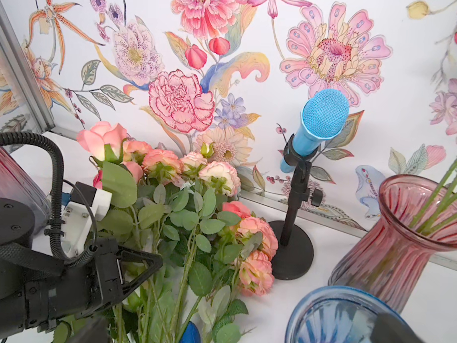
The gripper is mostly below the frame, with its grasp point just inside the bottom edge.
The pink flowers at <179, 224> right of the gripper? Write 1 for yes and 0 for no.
0
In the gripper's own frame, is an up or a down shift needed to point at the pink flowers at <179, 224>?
Down.
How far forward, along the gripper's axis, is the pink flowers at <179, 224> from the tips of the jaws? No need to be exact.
31 cm.
